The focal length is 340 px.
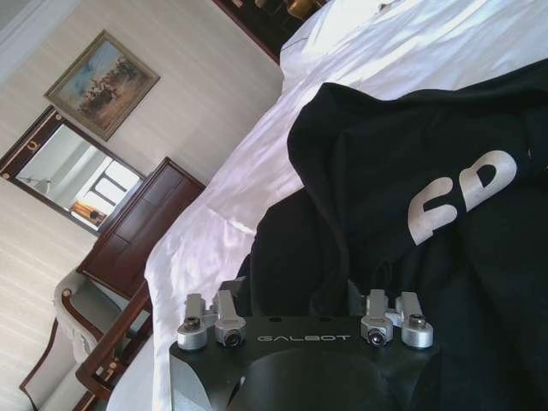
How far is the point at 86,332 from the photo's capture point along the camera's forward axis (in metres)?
2.42

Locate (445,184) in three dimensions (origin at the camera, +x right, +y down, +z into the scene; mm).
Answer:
(111, -16, 218)

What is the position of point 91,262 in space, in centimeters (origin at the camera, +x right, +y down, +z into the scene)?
(-144.4, 41.7, 263.8)

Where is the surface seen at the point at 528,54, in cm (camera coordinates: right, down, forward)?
(25.7, -15.7, 34.0)

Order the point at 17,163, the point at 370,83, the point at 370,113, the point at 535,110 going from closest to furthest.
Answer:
the point at 535,110
the point at 370,113
the point at 370,83
the point at 17,163

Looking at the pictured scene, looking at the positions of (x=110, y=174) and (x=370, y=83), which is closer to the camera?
(x=370, y=83)

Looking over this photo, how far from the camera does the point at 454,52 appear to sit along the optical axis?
0.46 meters

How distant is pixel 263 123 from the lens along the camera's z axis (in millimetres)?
1340

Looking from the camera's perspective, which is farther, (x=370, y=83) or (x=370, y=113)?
(x=370, y=83)

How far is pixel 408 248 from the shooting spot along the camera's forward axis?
21.7 cm

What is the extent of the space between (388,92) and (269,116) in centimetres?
91.0

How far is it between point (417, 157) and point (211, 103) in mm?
3359

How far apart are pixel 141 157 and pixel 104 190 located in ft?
1.46

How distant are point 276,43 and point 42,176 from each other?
97.21 inches

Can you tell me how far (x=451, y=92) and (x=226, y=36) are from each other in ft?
11.78

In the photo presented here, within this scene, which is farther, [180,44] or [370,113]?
[180,44]

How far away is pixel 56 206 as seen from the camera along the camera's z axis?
2.90 meters

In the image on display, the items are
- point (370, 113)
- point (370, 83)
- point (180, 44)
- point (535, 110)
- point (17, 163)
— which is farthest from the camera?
point (180, 44)

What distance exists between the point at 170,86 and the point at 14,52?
124.7 centimetres

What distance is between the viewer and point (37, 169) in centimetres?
283.0

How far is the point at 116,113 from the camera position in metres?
3.06

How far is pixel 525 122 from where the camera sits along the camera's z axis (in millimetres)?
199

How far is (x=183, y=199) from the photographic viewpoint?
2860mm
